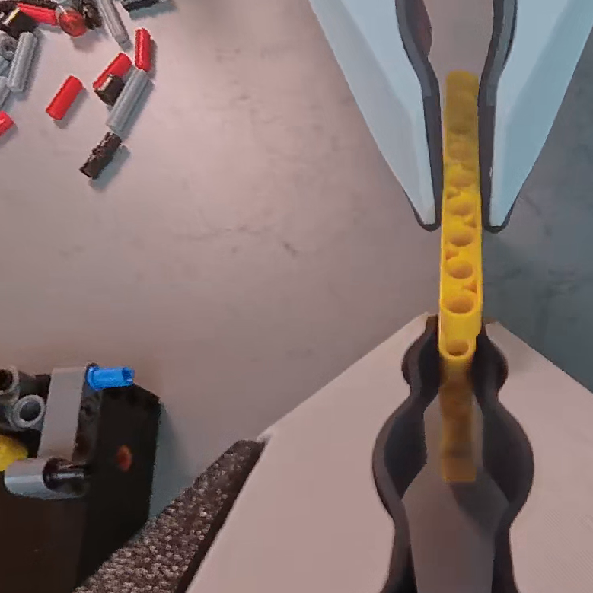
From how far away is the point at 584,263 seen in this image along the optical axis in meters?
0.164

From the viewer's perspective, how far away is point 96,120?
243mm

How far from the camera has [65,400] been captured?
15.7 centimetres

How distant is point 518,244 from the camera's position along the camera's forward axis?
0.173 metres

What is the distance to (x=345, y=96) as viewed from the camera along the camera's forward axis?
0.710 feet

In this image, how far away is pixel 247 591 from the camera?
7.2cm

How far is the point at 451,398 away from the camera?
0.126 meters

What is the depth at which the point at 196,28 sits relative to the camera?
9.82 inches

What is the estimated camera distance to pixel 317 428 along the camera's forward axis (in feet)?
0.326
